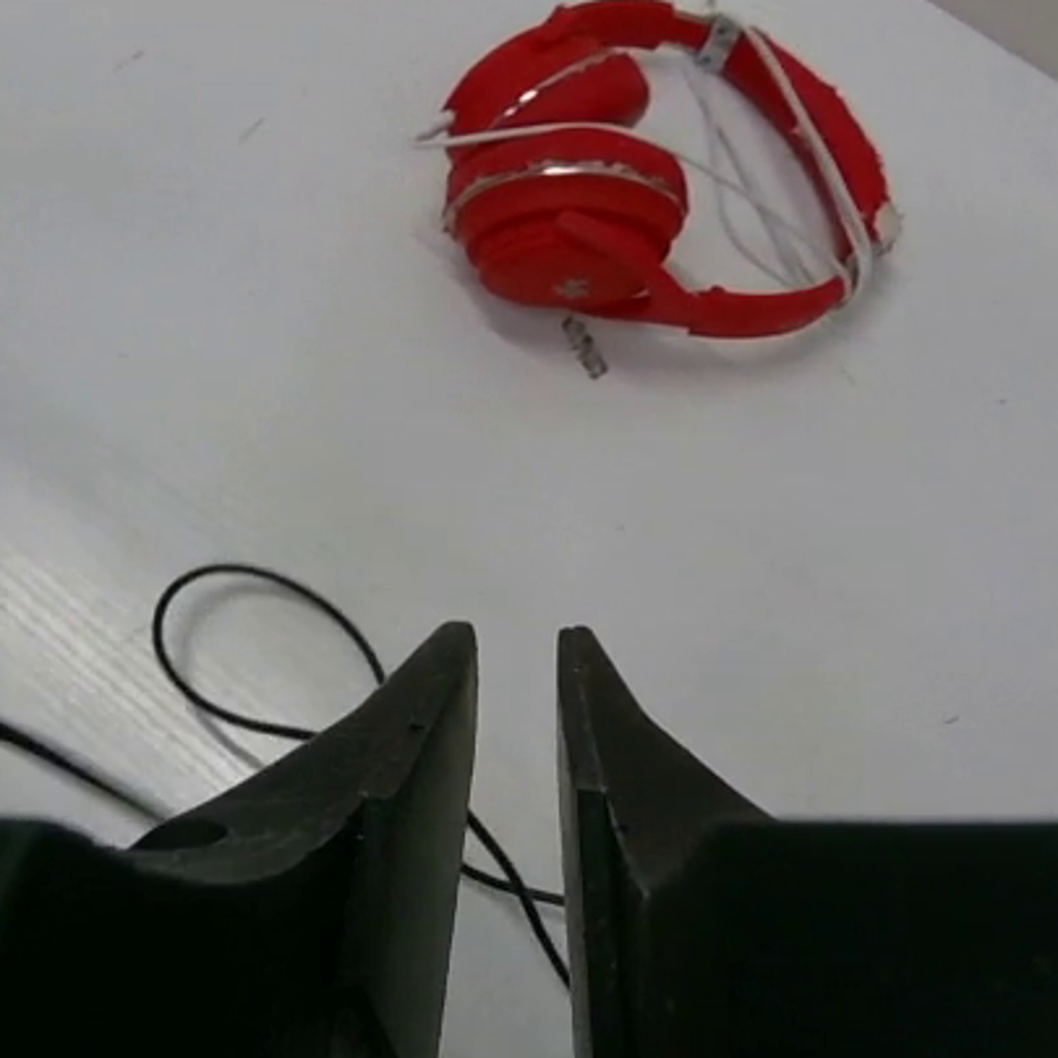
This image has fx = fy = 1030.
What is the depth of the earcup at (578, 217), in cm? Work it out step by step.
Actual size ≈ 8.8 cm
Opposite edges: (448, 203), (679, 229)
Size in the image = √((679 − 448)² + (229 − 203)²) = 232 px
Depth = focal length × actual size / size in the image = 1030 × 8.8 / 232 = 39.1 cm
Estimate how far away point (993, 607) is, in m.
0.41
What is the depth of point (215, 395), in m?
0.39
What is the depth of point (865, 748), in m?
0.38
